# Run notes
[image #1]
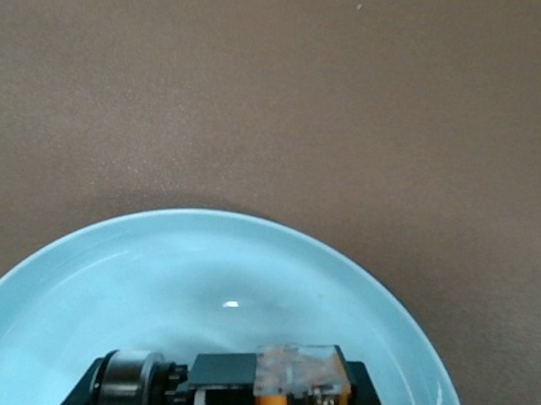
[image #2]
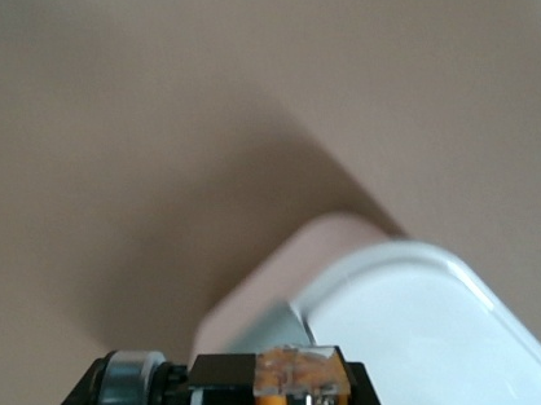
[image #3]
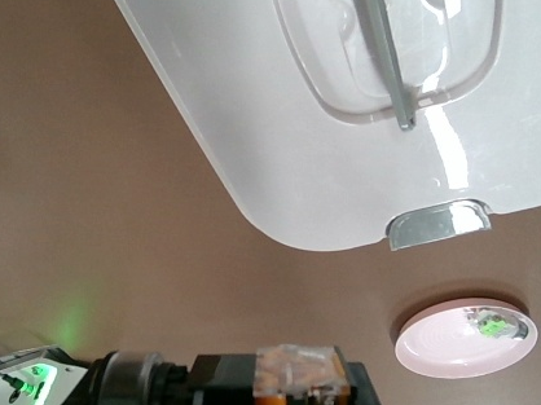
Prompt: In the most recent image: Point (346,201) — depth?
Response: ~31.1 centimeters

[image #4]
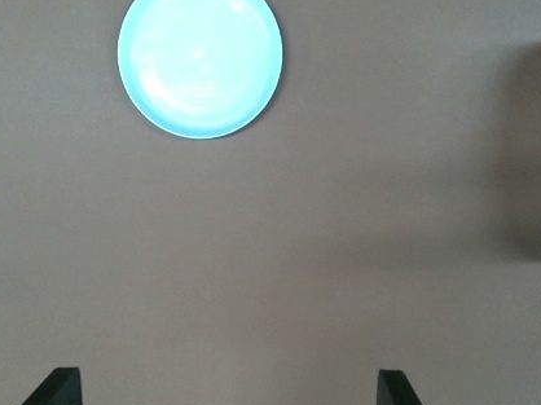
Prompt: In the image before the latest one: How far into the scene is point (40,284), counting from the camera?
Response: ~63.4 centimeters

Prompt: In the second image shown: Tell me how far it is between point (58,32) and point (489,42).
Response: ~32.4 centimeters

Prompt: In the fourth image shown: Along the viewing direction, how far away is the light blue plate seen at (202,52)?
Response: ~56.7 centimeters

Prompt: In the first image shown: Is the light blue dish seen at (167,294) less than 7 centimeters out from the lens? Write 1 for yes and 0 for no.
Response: 0

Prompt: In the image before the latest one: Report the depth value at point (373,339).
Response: ~69.9 centimeters

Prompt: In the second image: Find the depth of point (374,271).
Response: ~26.9 centimeters

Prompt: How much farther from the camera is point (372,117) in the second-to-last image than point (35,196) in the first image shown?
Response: 9.0 centimeters

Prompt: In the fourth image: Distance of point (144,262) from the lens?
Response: ~61.6 centimeters

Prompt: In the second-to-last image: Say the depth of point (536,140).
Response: ~27.9 centimeters

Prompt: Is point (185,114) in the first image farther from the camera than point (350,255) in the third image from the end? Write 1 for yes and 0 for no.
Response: 0

